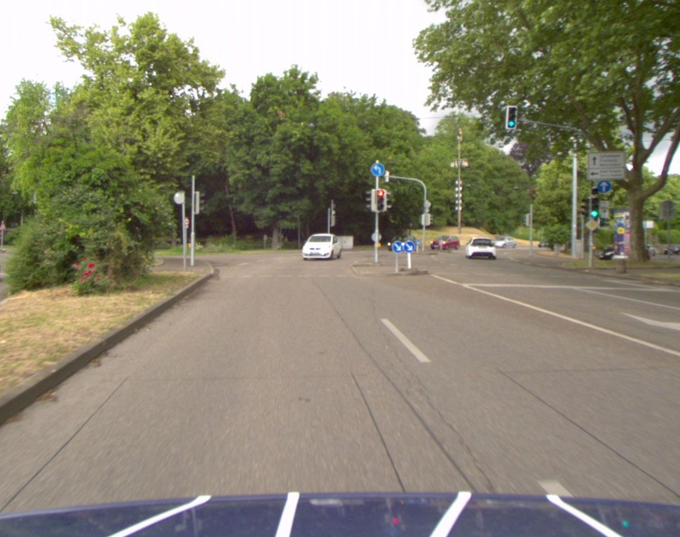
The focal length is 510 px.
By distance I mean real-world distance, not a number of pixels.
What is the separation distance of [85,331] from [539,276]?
56.3ft

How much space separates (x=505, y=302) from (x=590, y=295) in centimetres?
360

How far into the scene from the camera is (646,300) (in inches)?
527

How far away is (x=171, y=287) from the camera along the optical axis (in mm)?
13425

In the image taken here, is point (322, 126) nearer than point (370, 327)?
No

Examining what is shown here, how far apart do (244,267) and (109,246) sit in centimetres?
1196

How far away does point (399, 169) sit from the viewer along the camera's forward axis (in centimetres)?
5121

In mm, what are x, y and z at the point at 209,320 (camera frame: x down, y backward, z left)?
(1003, -9766, 2612)

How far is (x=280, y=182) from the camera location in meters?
42.9

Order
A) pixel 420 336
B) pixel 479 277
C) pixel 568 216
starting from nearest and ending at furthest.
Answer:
pixel 420 336 → pixel 479 277 → pixel 568 216

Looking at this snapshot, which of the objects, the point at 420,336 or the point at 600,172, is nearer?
the point at 420,336

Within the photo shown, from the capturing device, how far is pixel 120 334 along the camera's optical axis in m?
7.60

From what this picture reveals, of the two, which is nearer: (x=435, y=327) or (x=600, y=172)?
(x=435, y=327)

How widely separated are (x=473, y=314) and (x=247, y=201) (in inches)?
1540

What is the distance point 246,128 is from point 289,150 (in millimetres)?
4728

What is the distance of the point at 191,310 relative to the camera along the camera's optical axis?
11.1 m

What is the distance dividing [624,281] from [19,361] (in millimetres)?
19110

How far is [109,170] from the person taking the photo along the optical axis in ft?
37.8

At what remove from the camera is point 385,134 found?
53.6 meters

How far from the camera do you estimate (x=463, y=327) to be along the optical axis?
8.95m

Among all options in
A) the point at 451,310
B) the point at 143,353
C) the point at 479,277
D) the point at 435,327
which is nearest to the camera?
the point at 143,353

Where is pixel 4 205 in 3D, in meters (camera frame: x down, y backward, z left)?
(-8.85, -66.24, 47.23)

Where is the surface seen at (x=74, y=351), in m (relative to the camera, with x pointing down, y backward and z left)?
(1.09, -6.43, 3.54)
